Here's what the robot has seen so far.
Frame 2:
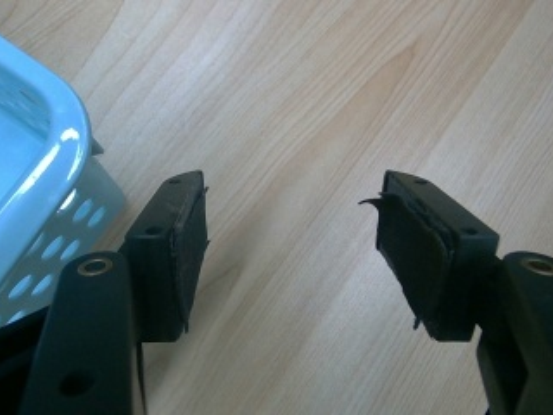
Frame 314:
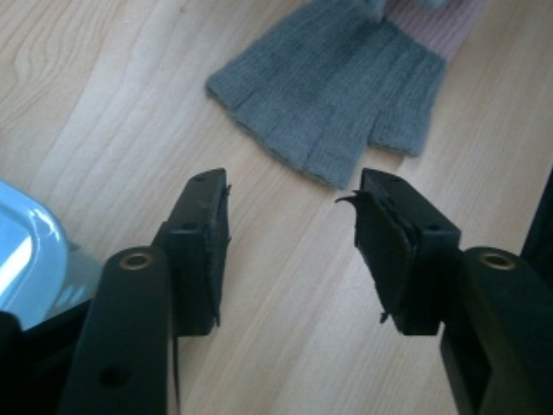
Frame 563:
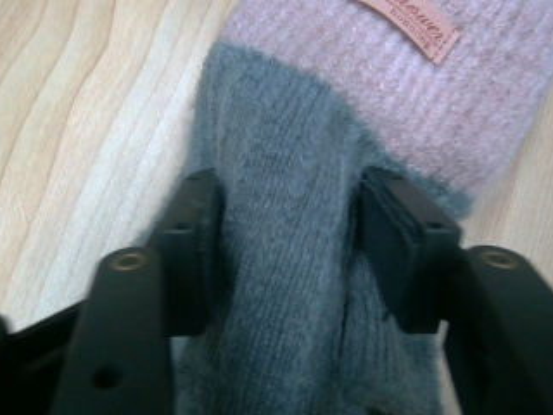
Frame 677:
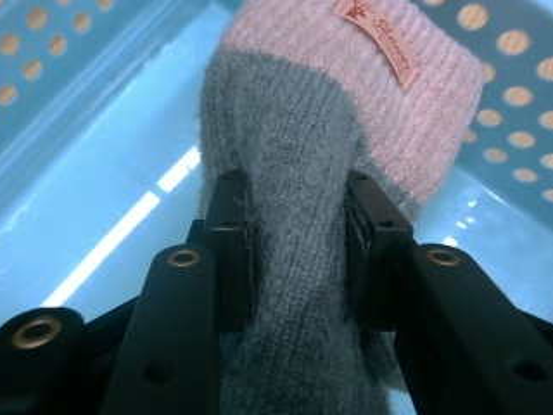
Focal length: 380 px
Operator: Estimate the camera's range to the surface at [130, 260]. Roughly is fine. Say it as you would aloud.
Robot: sixteen centimetres
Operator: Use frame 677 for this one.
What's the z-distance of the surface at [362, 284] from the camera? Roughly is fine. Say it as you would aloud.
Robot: eight centimetres
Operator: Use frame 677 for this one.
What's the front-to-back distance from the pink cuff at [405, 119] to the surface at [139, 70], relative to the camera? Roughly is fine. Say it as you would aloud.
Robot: eight centimetres
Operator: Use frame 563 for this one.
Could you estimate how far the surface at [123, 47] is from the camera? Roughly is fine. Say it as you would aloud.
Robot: thirteen centimetres
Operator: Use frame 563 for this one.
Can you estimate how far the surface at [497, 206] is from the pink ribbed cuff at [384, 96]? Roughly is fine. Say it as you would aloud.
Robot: six centimetres
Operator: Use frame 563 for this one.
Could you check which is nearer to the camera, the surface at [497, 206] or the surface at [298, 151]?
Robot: the surface at [298, 151]
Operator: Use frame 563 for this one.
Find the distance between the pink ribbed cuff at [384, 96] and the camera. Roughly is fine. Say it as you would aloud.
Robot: nine centimetres
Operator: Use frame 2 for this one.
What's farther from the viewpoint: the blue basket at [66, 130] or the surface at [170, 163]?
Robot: the surface at [170, 163]
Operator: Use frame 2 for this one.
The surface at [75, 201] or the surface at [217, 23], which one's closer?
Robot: the surface at [75, 201]
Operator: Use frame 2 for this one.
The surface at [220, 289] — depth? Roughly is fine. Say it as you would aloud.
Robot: sixteen centimetres
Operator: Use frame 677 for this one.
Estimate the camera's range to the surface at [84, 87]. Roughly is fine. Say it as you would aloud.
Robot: eighteen centimetres
